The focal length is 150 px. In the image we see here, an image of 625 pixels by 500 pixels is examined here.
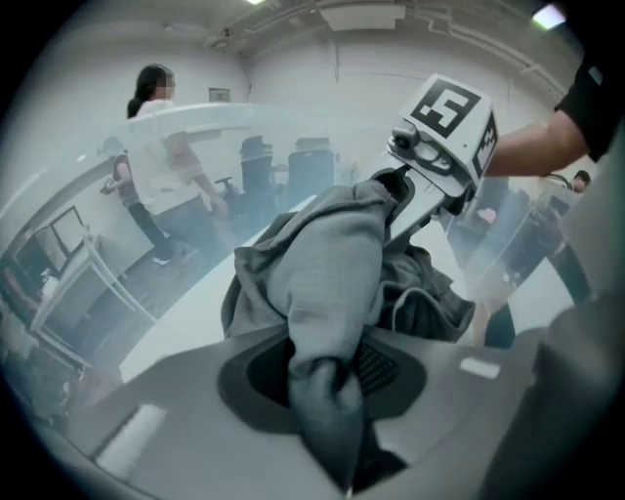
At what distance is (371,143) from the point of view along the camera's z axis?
168.8 centimetres

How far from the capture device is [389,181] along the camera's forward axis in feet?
0.59

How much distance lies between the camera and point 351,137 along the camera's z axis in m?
1.69

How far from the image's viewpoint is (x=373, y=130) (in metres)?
1.65
